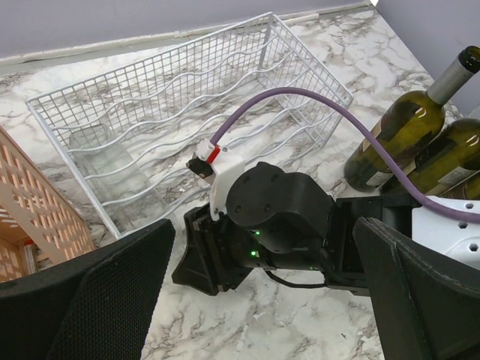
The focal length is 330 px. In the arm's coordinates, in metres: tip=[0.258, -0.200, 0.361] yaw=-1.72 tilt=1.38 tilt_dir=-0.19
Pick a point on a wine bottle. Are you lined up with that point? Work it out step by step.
Wine bottle: pixel (457, 154)
Spot straight below the gripper: (218, 316)
Gap right in the image: about 0.283 m
Gap up in the image: about 0.182 m
Image right, in the arm's axes = (cos(yaw), sin(yaw)) = (cos(-1.72), sin(-1.72)) = (-0.149, -0.989)
Image up, in the arm's axes = (-sin(yaw), cos(yaw)) = (0.989, -0.149)
Move = gap right * image right + gap up * image up = 0.283 * (-0.149, -0.989) + 0.182 * (0.989, -0.149) = (0.138, -0.307) m
New position = tip + move = (0.258, -0.200) + (0.138, -0.307) = (0.396, -0.507) m
Distance to move = sqrt(0.138^2 + (-0.307)^2) = 0.337 m
Lined up (within 0.02 m)? 0.337 >= 0.02, so no
